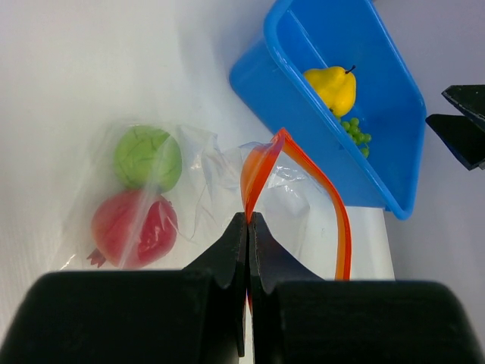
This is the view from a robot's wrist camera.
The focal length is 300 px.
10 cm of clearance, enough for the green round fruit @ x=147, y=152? Yep.
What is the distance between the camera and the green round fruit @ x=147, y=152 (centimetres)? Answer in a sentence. Its depth is about 29.0 cm.
